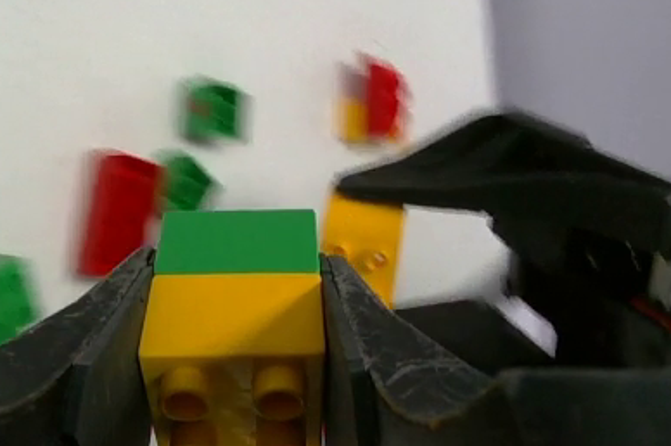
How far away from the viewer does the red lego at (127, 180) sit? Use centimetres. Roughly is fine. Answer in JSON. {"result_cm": 35}
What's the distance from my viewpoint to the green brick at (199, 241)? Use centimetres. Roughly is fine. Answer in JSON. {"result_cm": 14}
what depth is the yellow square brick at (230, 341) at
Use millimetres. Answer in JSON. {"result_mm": 116}
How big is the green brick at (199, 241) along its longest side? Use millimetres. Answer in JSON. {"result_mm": 31}
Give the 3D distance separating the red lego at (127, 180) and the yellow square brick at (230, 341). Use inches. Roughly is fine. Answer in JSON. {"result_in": 10}
